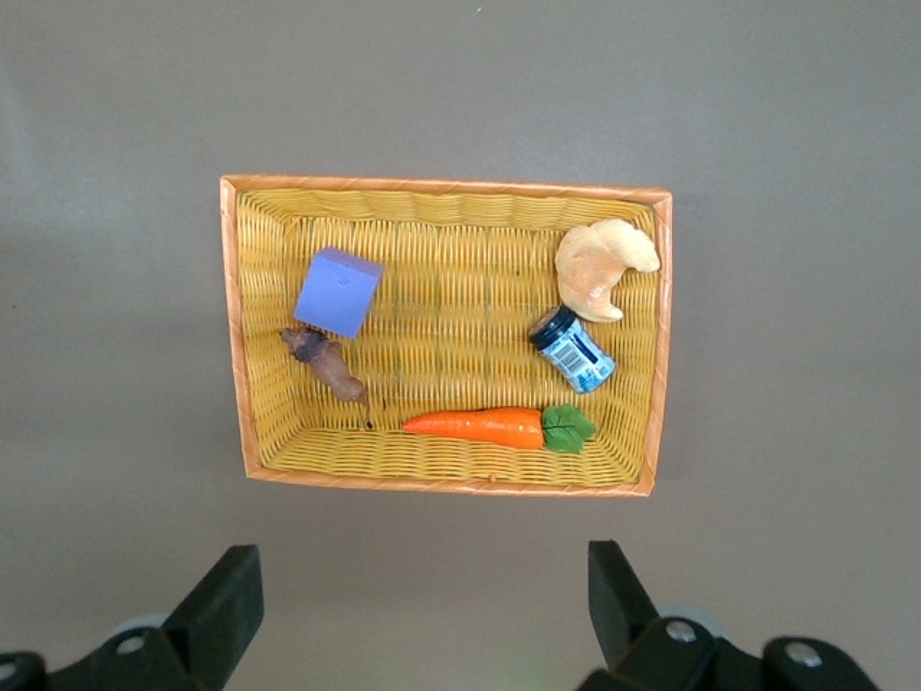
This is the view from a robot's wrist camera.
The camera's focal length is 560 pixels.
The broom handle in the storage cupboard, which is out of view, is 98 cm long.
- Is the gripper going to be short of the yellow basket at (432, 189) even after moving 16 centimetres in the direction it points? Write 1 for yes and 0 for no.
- 1
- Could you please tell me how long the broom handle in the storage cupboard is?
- 98 cm
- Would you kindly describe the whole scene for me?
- A rectangular yellow woven basket sits on a plain grey surface, seen from above. Inside it are a blue-purple block, a brown mouse-like figure, a carrot, a small jar with a dark lid and a croissant-shaped item. Two black gripper fingers are visible along the bottom of the view.
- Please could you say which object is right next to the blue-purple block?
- The brown mouse-like figure is right next to the blue-purple block.
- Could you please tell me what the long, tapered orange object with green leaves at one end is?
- A carrot, possibly a toy one.
